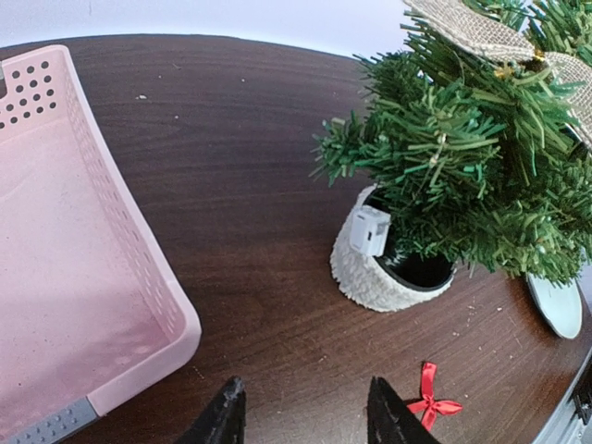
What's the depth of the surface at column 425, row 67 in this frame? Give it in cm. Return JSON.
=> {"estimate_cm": 13.8}
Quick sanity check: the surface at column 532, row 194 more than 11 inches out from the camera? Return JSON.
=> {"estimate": false}
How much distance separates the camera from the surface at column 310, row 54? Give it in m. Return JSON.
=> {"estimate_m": 0.495}
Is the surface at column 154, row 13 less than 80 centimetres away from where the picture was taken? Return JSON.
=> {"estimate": true}
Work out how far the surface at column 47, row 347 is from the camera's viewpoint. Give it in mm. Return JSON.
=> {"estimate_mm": 155}
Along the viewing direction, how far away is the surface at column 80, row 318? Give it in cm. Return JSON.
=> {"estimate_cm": 17.5}
